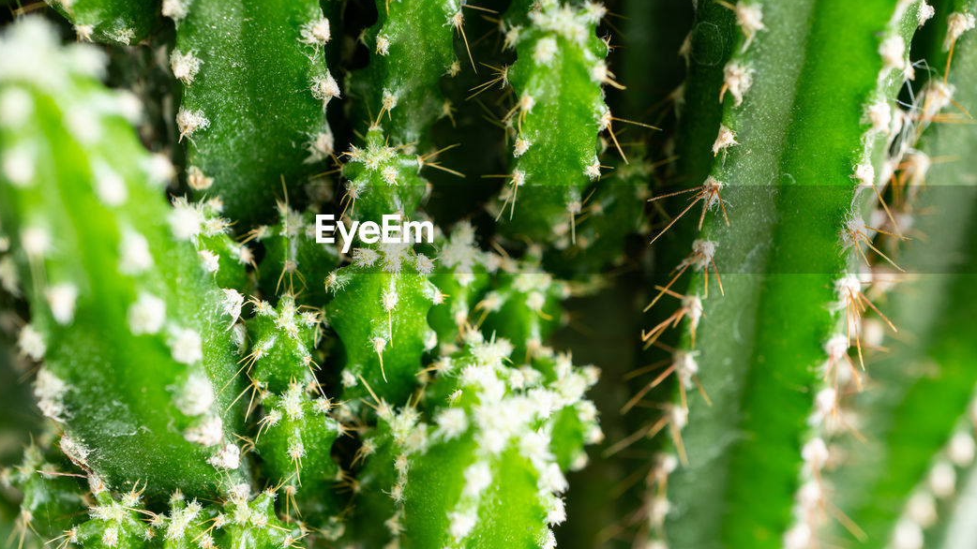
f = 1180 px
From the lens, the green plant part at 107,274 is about 9.3 cm away.
